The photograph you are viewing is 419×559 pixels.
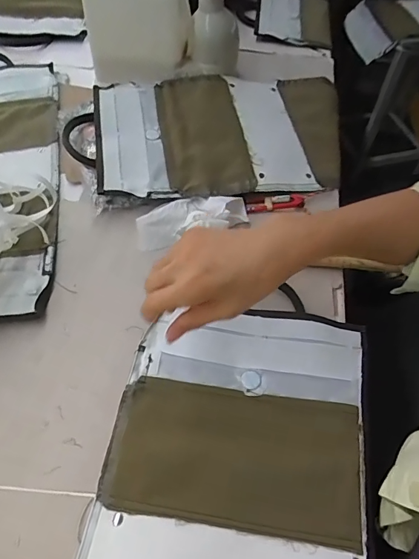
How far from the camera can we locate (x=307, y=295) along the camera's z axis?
521 mm

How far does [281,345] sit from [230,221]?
7.05 inches

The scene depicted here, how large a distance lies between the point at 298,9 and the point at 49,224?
0.857m

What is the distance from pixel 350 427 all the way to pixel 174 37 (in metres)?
0.631

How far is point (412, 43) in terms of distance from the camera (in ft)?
4.469

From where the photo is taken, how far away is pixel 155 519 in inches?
14.25

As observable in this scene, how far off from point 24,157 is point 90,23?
9.63 inches

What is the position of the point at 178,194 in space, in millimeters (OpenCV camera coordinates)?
(-43, -116, 574)

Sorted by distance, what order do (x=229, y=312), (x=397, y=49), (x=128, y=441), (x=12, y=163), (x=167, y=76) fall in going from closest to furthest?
(x=229, y=312) < (x=128, y=441) < (x=12, y=163) < (x=167, y=76) < (x=397, y=49)

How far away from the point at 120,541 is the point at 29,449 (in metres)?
0.123

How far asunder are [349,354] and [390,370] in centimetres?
8.5

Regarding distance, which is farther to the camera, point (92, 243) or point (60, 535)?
point (92, 243)

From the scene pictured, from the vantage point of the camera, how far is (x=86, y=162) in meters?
0.600

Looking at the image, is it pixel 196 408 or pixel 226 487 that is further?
pixel 196 408

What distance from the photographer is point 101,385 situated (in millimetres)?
438

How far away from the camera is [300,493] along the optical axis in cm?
36.7

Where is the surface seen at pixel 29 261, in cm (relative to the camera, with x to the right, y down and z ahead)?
(-22.3, -2.2, 52.0)

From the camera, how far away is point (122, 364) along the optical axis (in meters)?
0.447

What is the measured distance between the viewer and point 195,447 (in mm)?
392

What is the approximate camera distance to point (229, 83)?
709mm

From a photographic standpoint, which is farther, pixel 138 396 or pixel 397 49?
pixel 397 49

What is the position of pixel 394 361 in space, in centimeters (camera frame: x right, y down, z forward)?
(21.5, 9.5, 48.7)

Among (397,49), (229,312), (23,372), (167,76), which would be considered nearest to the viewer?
(229,312)
